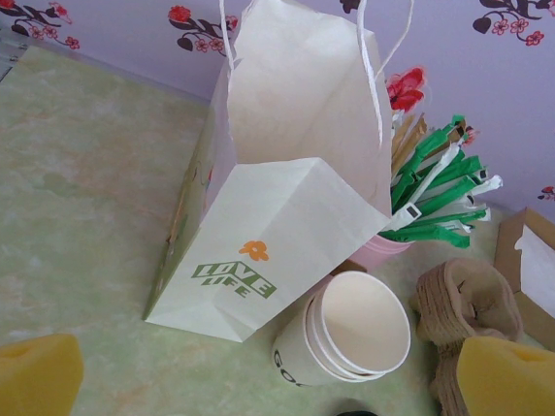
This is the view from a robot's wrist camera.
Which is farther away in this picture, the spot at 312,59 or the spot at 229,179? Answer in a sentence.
The spot at 312,59 is more distant.
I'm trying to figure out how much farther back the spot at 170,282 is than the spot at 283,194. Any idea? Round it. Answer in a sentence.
It's 0.07m deeper.
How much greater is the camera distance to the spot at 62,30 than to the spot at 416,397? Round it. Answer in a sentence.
It's 0.08m farther away.
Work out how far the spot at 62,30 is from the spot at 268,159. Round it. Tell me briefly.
~0.37m
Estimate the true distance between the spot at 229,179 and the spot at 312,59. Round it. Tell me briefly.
approx 0.21m
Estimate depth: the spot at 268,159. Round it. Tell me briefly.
Depth: 0.47m.
